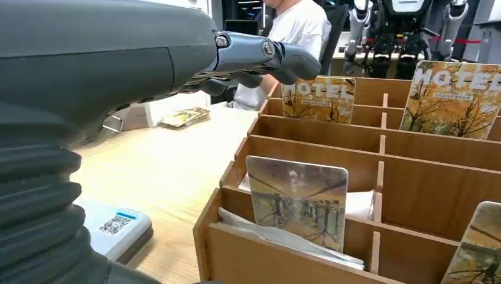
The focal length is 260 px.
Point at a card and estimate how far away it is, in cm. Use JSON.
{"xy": [298, 189], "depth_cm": 13.5}
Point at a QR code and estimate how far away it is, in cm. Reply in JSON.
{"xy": [115, 224], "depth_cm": 21.7}
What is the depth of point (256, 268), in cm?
15.0
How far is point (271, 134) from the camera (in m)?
0.220
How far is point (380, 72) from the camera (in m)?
2.089
